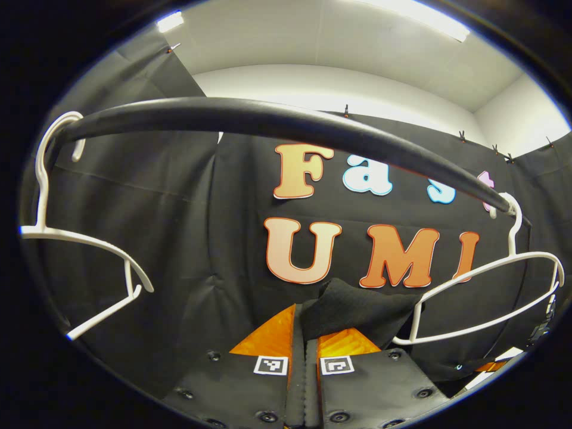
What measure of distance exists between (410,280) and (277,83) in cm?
163.7

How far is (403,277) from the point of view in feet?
2.213

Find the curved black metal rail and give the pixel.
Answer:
[282,122]

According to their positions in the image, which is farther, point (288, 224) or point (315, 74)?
point (315, 74)

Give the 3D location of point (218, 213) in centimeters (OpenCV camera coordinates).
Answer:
(-32.2, -0.9, 86.7)

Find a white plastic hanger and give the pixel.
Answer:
[478,298]

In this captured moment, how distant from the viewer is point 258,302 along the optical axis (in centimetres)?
82.4

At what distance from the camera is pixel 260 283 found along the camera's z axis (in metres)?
0.830

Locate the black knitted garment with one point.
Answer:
(353, 307)

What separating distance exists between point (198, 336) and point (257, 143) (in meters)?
1.121

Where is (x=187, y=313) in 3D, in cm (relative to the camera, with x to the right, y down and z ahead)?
(-42.9, 46.6, 62.9)

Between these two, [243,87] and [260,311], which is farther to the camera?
[243,87]

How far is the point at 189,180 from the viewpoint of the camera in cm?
75.6

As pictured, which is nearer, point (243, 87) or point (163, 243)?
point (163, 243)

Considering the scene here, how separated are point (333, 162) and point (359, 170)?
132 mm

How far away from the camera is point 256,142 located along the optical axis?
951 millimetres

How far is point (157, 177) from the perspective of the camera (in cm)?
58.3

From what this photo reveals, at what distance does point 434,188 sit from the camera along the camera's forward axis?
2.374 ft

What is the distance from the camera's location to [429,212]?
70.5cm

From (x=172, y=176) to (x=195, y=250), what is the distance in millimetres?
365
